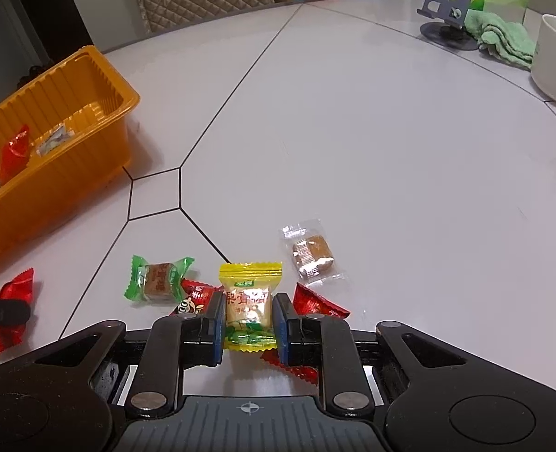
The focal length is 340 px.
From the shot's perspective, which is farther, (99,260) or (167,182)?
(167,182)

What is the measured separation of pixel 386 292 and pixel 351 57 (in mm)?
281

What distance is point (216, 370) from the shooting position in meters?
0.185

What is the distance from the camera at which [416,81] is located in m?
0.320

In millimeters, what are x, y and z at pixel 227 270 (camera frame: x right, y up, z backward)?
(-22, -20, -152)

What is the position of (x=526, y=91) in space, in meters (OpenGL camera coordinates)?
(0.291, 0.150, -0.300)

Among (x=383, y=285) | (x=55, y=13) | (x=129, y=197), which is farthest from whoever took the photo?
(x=55, y=13)

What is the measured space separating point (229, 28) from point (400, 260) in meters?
0.418

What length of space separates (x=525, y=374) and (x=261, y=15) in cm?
54.5

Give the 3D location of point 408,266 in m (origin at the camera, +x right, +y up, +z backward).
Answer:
(0.083, -0.026, -0.208)

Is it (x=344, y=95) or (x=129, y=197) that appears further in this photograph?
(x=344, y=95)

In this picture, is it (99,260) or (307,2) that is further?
(307,2)

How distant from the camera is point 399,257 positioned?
8.40 inches

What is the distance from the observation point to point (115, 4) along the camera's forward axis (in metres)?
1.045

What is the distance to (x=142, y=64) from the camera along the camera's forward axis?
42.0 cm

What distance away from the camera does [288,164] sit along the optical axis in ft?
0.885

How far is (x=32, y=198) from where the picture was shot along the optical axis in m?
0.234

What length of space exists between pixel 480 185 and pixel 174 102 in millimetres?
310

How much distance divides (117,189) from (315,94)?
20.8 cm

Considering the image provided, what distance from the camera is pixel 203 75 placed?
0.371 meters

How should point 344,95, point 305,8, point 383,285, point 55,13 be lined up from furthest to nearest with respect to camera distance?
1. point 55,13
2. point 305,8
3. point 344,95
4. point 383,285

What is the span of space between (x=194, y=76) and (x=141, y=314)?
0.289m

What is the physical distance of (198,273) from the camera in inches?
8.78
